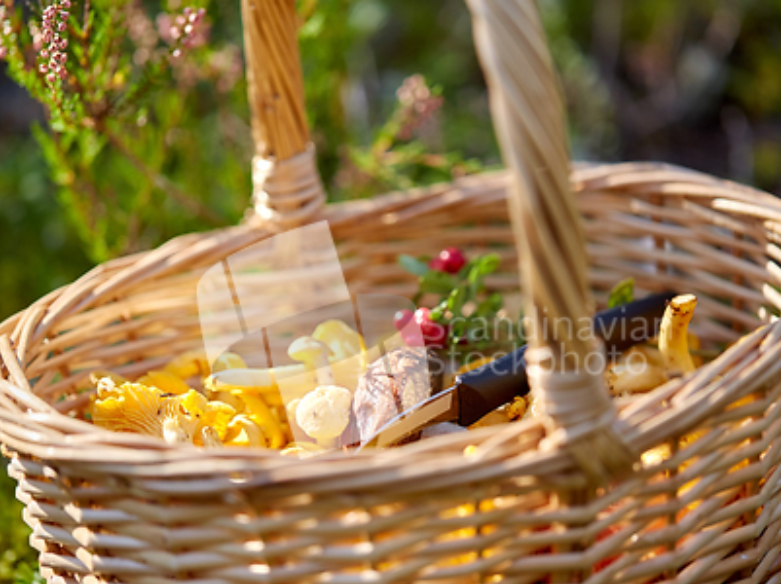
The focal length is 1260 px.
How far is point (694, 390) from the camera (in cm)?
48.6
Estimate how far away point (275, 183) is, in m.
0.66
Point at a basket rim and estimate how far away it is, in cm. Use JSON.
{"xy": [439, 458], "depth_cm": 47.0}
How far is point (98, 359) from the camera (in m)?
0.63
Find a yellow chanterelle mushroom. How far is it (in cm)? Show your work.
Pixel: (676, 333)
Edge pixels: (674, 372), (680, 294)
Apparent span = sqrt((680 - 674)^2 + (372 - 294)^2) = 78 px
Physical span: about 3.7 cm
Distance from the camera = focal length * physical span / apparent span = 1260 * 3.7 / 78 = 59.8 cm
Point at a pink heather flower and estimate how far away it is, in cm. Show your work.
Pixel: (415, 106)
Edge pixels: (409, 137), (419, 74)
Apparent span = sqrt((419 - 409)^2 + (137 - 74)^2) = 64 px
Physical span: about 3.8 cm
Distance from the camera = focal length * physical span / apparent span = 1260 * 3.8 / 64 = 74.8 cm
